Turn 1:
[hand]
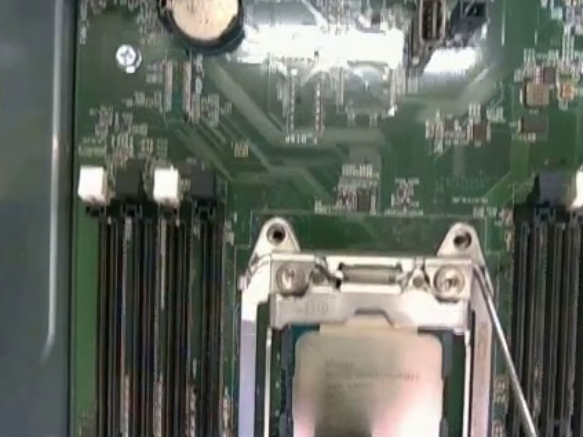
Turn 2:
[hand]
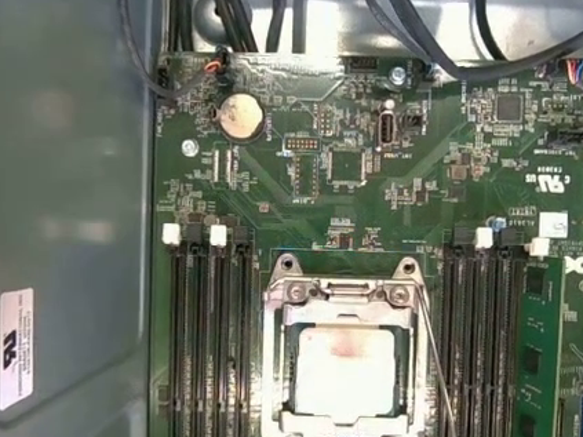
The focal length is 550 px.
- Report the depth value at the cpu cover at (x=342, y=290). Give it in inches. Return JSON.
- {"result_in": 9.6}
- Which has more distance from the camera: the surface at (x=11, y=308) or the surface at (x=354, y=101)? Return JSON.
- {"result": "surface at (x=354, y=101)"}
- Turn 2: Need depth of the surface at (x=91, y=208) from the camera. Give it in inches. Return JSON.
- {"result_in": 7.6}
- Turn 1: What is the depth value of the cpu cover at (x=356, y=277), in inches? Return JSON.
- {"result_in": 6.2}
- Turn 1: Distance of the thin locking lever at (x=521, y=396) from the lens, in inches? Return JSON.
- {"result_in": 6.2}
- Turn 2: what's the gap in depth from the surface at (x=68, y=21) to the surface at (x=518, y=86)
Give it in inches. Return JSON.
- {"result_in": 3.2}
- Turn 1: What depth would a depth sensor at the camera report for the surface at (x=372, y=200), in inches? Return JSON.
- {"result_in": 6.5}
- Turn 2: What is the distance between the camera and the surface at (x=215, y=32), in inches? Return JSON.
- {"result_in": 10.7}
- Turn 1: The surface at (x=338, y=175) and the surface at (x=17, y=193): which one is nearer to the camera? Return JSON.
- {"result": "surface at (x=17, y=193)"}
